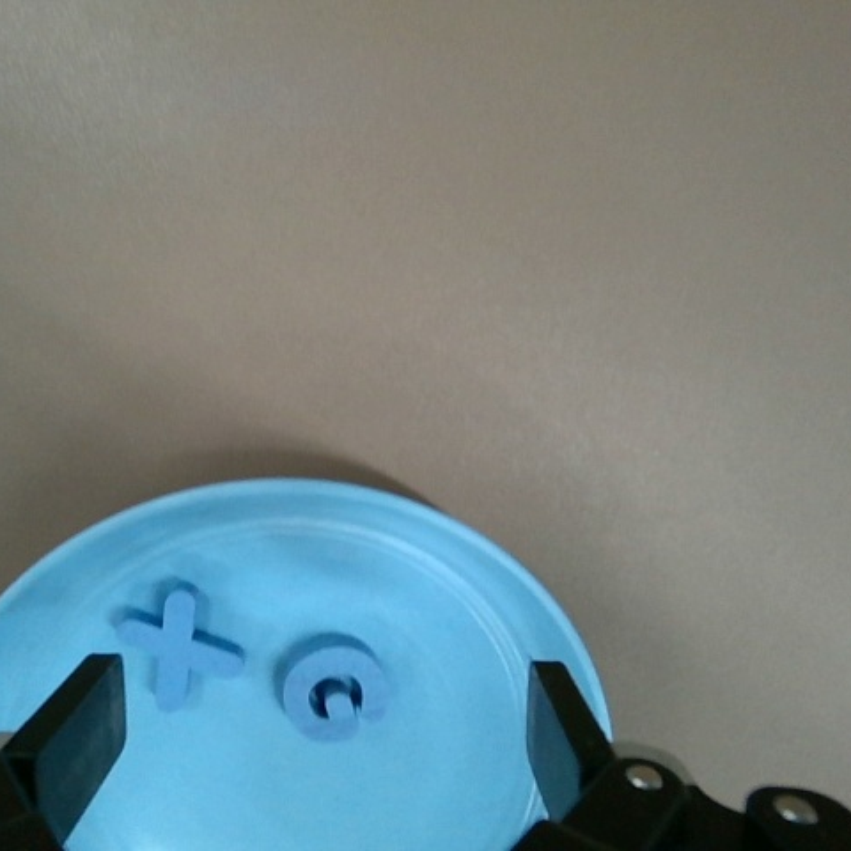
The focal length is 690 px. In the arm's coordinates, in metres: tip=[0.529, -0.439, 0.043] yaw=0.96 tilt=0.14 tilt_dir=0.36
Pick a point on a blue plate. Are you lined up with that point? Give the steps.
Blue plate: at (288, 562)
Where the gripper would land: (319, 614)
Error right in the image ≈ -0.008 m
Error up in the image ≈ 0.017 m
Image right, in the arm's axes = (cos(yaw), sin(yaw)) = (cos(0.96), sin(0.96)) = (0.574, 0.819)
Image up, in the arm's axes = (-sin(yaw), cos(yaw)) = (-0.819, 0.574)
Move = error right · image right + error up · image up = -0.008 · (0.574, 0.819) + 0.017 · (-0.819, 0.574) = (-0.019, 0.003) m
Goal = tip + move = (0.529, -0.439) + (-0.019, 0.003) = (0.510, -0.436) m
Length of the move = √((-0.019)² + 0.003²) = 0.019 m
Lined up (within 0.02 m)? 0.019 < 0.02, so yes
